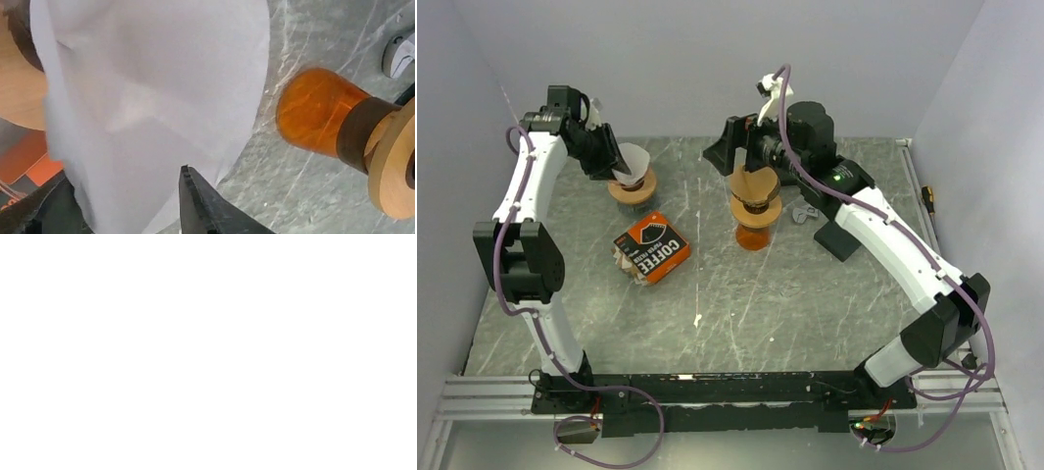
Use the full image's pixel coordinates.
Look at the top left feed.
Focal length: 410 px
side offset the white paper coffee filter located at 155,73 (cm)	0.8 to the right
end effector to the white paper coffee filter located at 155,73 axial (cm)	2.7
